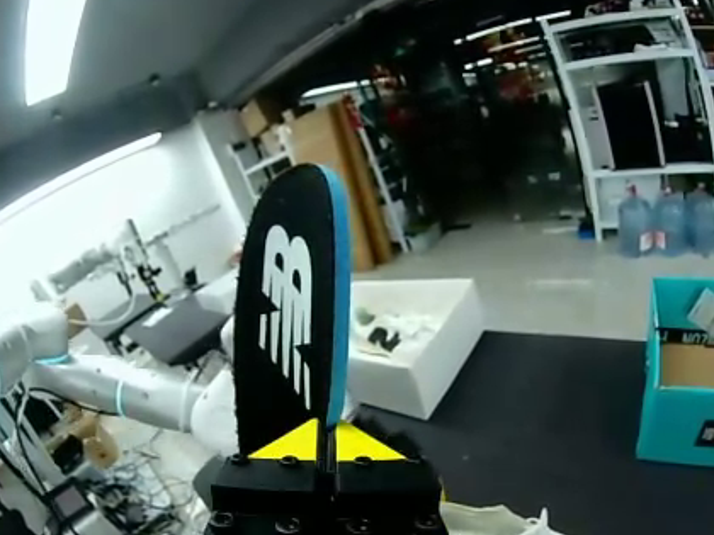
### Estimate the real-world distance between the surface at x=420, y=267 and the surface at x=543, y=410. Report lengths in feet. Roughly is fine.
Approximately 9 ft.

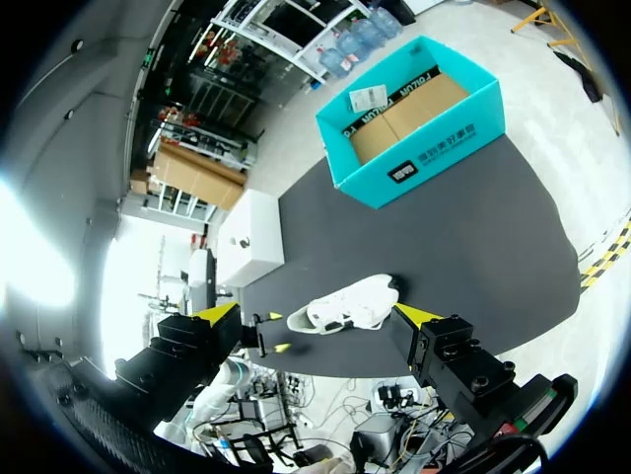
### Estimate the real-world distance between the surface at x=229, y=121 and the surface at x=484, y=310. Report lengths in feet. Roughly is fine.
Approximately 17 ft.

